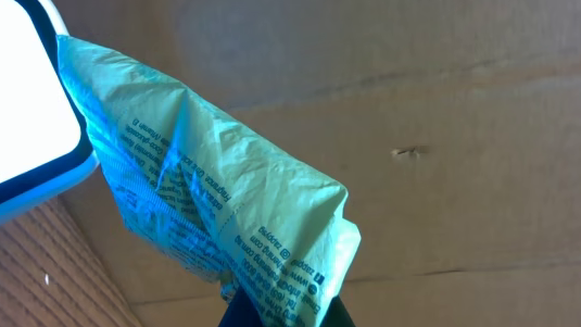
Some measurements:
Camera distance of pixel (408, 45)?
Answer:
It's 17.2 centimeters away.
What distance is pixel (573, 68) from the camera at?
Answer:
16.6 centimeters or so.
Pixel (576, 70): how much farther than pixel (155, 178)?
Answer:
Pixel (576, 70) is 8.4 centimeters farther back.
